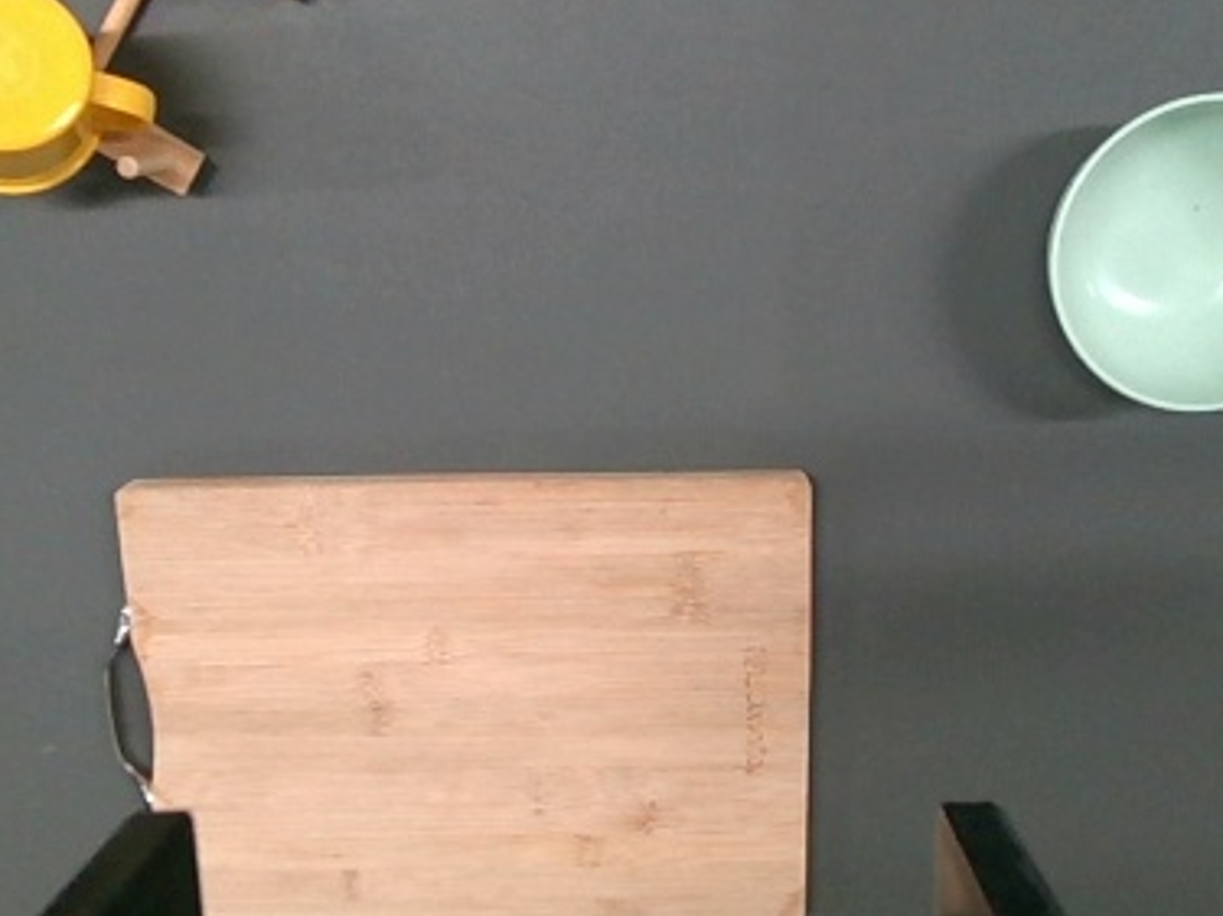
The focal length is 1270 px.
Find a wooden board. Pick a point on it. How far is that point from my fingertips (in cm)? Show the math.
Where the fingertips would meet: pixel (572, 889), depth: about 16.4 cm
Wooden board: pixel (507, 699), depth: about 62.2 cm
Ahead = object depth - fingertip depth = 62.2 - 16.4 = 45.8 cm
Right of the fingertips: about -6.1 cm
Down from the fingertips: about 7.9 cm
Straight-line distance = sqrt(ahead^2 + right^2 + down^2) = sqrt(45.8^2 + (-6.1)^2 + 7.9^2) = 46.9 cm
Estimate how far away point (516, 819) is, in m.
0.64
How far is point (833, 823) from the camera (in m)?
0.65
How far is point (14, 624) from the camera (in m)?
0.63
